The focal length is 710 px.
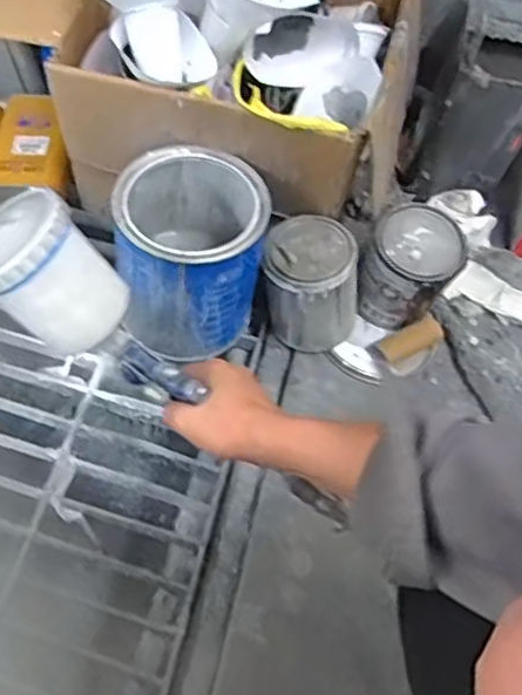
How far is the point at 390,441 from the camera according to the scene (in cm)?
46.9

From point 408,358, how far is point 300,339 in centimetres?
14.7

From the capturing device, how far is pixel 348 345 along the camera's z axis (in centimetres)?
90.6

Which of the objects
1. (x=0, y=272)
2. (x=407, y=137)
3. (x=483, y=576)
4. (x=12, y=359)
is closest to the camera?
(x=483, y=576)

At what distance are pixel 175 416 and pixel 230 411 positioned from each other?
5.1 cm

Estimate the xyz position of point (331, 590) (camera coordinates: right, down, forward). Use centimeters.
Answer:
(6.8, 24.3, 77.8)

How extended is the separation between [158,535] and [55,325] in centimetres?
31.1

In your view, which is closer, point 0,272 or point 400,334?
point 0,272

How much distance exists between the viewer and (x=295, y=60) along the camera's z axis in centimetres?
79.7

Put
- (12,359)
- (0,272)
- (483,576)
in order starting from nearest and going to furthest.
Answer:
(483,576) → (0,272) → (12,359)

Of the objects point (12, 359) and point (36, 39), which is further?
point (12, 359)

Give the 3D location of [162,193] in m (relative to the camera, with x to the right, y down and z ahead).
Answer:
(-0.120, -0.188, 0.841)

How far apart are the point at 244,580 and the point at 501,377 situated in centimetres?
40.9

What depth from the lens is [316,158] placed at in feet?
2.459

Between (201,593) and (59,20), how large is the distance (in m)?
0.645

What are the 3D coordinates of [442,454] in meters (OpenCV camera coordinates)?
(0.109, 0.062, 0.458)

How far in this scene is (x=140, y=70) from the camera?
2.437 ft

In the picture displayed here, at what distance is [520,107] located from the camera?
0.844m

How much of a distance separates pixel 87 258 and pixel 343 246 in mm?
330

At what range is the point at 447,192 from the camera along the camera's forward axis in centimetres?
96.5

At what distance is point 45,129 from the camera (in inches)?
37.10

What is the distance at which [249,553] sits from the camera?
30.92 inches

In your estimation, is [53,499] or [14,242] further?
[53,499]
